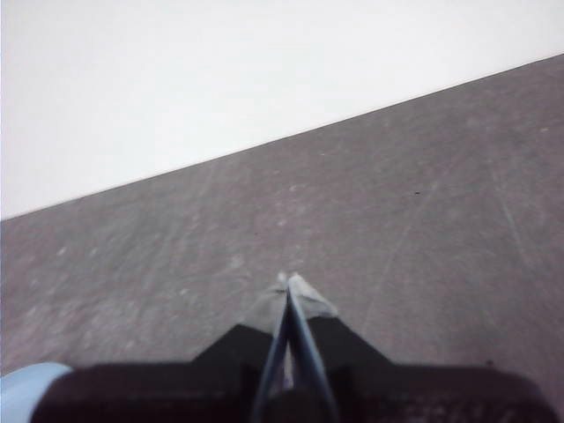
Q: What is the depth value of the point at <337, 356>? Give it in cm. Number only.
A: 8.1
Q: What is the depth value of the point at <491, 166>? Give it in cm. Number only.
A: 51.2
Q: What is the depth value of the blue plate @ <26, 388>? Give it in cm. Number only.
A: 44.6
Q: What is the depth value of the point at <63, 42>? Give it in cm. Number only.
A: 70.0
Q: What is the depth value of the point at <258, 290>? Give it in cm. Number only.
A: 46.9
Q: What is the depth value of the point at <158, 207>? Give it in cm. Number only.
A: 71.6
